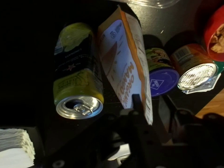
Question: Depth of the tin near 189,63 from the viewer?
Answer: Around 0.326 m.

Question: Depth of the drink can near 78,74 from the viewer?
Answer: Around 0.204 m.

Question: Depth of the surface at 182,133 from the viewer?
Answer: Around 0.106 m.

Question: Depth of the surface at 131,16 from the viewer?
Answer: Around 0.237 m.

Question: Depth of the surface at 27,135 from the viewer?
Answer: Around 0.449 m.

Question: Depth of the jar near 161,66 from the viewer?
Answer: Around 0.304 m.

